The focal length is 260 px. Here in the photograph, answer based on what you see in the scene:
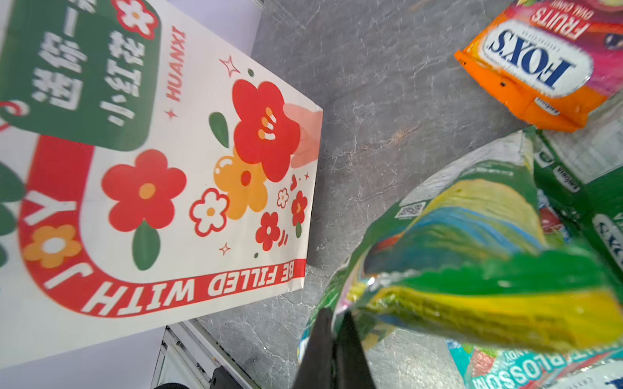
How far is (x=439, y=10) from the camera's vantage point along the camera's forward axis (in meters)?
0.291

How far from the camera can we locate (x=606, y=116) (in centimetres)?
16.6

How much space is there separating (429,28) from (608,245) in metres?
0.269

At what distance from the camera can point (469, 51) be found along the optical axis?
248mm

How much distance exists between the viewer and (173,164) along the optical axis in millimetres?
186

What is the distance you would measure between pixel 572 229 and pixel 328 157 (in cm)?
26.8

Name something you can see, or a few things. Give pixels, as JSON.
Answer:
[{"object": "crumpled green packet", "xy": [478, 240]}]

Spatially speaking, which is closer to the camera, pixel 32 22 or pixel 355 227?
pixel 32 22

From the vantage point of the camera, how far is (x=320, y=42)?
0.436 meters

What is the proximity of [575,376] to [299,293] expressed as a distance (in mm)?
277

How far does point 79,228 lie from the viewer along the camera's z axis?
15.4cm

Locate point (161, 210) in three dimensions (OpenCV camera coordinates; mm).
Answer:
(-99, 9, 184)

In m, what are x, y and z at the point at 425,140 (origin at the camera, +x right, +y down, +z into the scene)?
(0.128, -0.057, 0.277)

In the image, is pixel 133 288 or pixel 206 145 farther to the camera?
pixel 206 145

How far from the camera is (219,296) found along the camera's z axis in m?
0.222

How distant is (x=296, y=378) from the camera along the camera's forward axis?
6.6cm

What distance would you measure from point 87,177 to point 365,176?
25.8 centimetres
